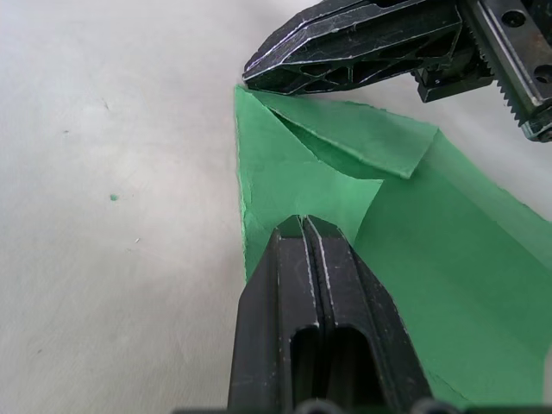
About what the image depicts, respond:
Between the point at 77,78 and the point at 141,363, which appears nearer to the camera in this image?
the point at 141,363

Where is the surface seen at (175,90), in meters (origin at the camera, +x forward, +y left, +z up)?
(0.126, 0.038, 0.043)

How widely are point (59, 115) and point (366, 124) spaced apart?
11.4 cm

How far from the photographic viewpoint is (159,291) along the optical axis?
8.9cm

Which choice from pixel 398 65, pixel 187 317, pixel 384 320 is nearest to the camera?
pixel 384 320

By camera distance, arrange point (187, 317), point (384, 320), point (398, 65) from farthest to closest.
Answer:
point (398, 65) → point (187, 317) → point (384, 320)

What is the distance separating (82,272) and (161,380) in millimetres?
34

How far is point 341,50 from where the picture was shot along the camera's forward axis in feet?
0.363

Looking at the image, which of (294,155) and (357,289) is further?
(294,155)

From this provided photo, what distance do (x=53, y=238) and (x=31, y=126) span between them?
38 mm

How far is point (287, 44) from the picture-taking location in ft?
0.371

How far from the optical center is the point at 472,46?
11.5 cm

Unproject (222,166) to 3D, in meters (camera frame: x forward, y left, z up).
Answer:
(0.115, 0.018, 0.013)

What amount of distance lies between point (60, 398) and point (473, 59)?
15.9 centimetres

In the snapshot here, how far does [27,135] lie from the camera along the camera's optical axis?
0.099 metres

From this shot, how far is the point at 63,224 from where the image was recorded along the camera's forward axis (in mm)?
90

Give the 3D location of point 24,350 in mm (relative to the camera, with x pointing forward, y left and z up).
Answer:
(74, 56, -32)

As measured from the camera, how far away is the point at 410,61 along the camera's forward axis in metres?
0.119

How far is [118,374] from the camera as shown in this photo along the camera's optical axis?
0.256 ft

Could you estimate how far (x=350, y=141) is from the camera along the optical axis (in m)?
0.133

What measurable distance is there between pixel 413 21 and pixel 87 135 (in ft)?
0.354

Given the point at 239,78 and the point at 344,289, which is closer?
the point at 344,289
